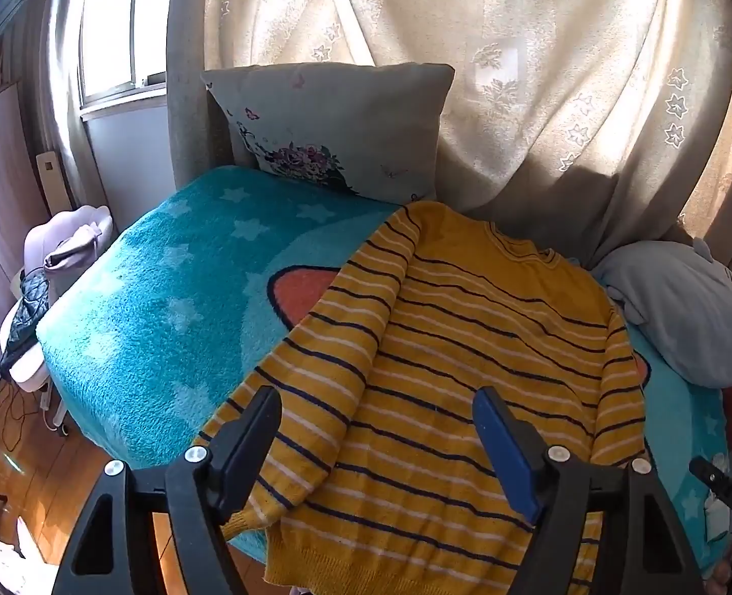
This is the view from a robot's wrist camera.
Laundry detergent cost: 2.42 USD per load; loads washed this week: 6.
What's the depth of the yellow sweater at [460, 361] in this frame?
12 inches
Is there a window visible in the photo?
Yes, there is.
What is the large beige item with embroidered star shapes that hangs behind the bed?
It is a curtain.
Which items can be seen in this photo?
A striped sweater, a teal blanket with stars, a floral pillow, a grey cushion, curtains, a window and black gripper fingers are in view.
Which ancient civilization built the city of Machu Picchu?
Machu Picchu was built by the Inca civilization in the fifteenth century.
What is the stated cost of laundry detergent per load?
2.42 USD per load
Say the depth of the spot at pixel [413, 323].
13 inches
please estimate depth for the floral pillow at [338, 128]
14 inches
